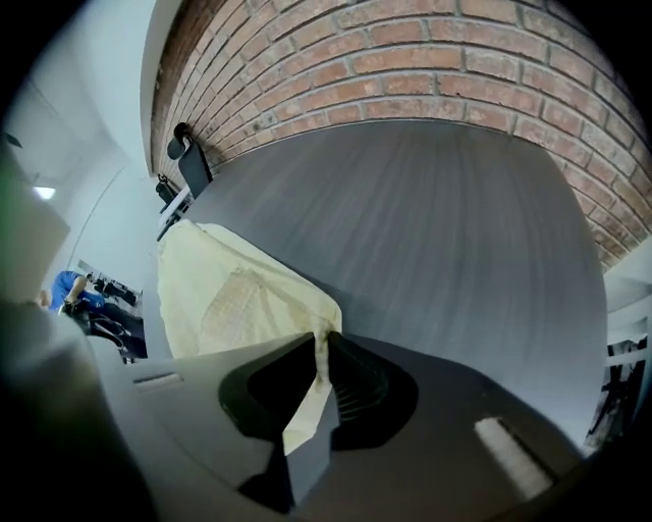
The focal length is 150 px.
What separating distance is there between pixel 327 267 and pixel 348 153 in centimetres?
23.8

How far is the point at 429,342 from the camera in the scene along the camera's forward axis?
95mm

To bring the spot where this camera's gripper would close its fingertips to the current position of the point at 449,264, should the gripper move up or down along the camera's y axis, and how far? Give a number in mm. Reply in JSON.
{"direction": "up", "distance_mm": 46}

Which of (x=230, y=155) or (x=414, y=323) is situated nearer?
(x=414, y=323)

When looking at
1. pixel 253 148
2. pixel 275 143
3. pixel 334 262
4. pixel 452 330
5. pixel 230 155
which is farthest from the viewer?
pixel 230 155

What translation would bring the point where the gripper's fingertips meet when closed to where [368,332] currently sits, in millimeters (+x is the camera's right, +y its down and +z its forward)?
(43, 9, 9)

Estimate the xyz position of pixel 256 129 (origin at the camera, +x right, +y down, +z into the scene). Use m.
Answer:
(-0.275, -0.518, 0.493)

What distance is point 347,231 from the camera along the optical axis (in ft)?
0.56

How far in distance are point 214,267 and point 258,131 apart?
606mm

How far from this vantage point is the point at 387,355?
0.07 m

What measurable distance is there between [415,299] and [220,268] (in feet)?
0.82

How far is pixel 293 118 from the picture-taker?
40.1cm

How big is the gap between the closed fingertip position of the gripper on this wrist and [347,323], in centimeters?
3.3

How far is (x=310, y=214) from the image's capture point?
0.21 meters

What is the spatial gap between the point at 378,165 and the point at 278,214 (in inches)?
6.96

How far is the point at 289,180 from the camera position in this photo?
0.934ft

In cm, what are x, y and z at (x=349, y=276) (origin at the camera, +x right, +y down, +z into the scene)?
(2.5, 1.9, 14.5)

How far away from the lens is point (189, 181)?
839 millimetres

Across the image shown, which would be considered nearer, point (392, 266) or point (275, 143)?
point (392, 266)

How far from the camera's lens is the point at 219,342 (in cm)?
15.1

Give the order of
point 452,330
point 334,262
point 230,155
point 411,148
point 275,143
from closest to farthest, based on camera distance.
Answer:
point 452,330 < point 334,262 < point 411,148 < point 275,143 < point 230,155

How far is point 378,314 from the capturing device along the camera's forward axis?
12.0 cm

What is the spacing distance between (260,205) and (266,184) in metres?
0.08

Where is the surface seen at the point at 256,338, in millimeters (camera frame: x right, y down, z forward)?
(-70, 85, 142)

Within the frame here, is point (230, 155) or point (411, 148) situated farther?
point (230, 155)

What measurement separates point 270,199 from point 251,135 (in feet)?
1.74

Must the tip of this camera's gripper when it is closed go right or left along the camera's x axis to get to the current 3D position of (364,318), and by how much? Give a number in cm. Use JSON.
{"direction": "right", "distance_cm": 4.1}
